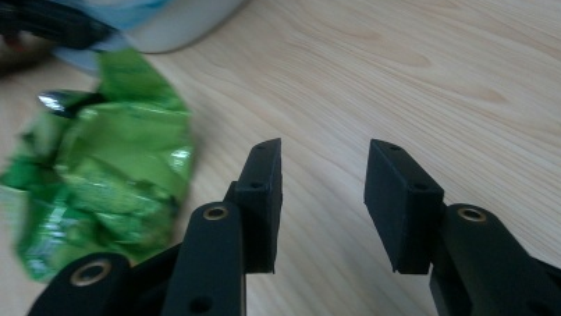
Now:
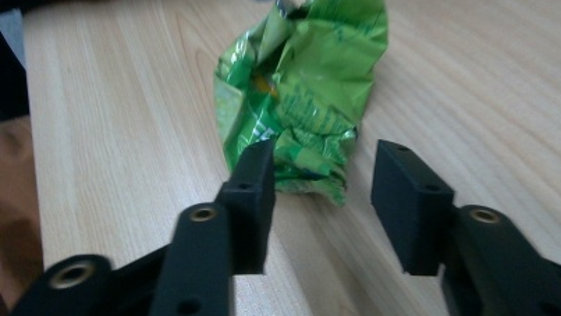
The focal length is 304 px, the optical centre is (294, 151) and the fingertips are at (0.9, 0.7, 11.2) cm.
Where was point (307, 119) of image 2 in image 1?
[107, 202]
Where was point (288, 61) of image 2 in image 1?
[81, 148]
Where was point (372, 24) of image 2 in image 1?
[165, 96]
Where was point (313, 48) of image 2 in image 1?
[112, 128]
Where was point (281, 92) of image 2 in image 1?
[71, 181]
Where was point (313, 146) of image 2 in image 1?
[123, 226]
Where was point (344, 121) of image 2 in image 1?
[157, 193]
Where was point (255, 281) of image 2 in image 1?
out of view
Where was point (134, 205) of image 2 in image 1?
out of view
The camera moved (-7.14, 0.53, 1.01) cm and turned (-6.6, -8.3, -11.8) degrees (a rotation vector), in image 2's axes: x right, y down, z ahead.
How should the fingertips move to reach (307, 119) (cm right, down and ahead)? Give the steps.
Same point in image 1: (107, 202)
Lens distortion: small
Corrected for the turn = (107, 202) rotated by (6.6, 8.3, 11.8) degrees = (161, 133)
Shift in x = 161 - 307 = -146 px
Pixels from centre = 161 - 294 = -133 px
Depth = (focal length · move right - pixels from centre · move ahead) / shift = (304 · (-7.14) - (-133) · 1.01) / (-146) = (-2170.56 - (-134.33)) / (-146) = -2036.23 / (-146) = 13.9 cm
Right of the camera = (x - centre x) · depth / focal length = (307 - 294) · 13.9 / 304 = 0.6 cm
Down from the camera = (y - centre y) · depth / focal length = (119 - 151) · 13.9 / 304 = -1.5 cm
From the fingertips = (right, down, depth) - fingertips = (0.6, -1.5, 13.9) - (0.9, 0.7, 11.2) = (-0.3, -2.2, 2.7) cm
Between the fingers? no
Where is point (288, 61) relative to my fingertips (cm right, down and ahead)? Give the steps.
Same point in image 1: (81, 148)
Lens distortion: small
Corrected for the turn = (81, 148) rotated by (6.6, 8.3, 11.8) degrees = (146, 78)
Shift in x = 146 - 288 = -142 px
Pixels from centre = 146 - 294 = -148 px
Depth = (focal length · move right - pixels from centre · move ahead) / shift = (304 · (-7.14) - (-148) · 1.01) / (-142) = (-2170.56 - (-149.48)) / (-142) = -2021.08 / (-142) = 14.2 cm
Right of the camera = (x - centre x) · depth / focal length = (288 - 294) · 14.2 / 304 = -0.3 cm
Down from the camera = (y - centre y) · depth / focal length = (61 - 151) · 14.2 / 304 = -4.2 cm
From the fingertips = (right, down, depth) - fingertips = (-0.3, -4.2, 14.2) - (0.9, 0.7, 11.2) = (-1.2, -4.9, 3.0) cm
Between the fingers? no
